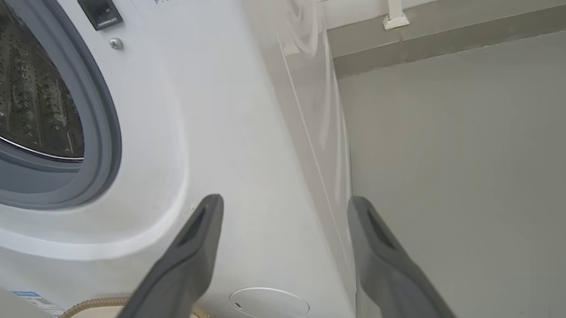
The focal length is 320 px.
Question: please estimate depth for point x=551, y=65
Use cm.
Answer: about 71.5 cm

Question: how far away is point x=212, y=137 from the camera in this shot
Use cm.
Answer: about 22.9 cm

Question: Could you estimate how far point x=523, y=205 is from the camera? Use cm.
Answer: about 49.2 cm

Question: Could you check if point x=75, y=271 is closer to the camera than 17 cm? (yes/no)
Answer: no

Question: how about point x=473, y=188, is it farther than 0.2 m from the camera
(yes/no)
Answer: yes

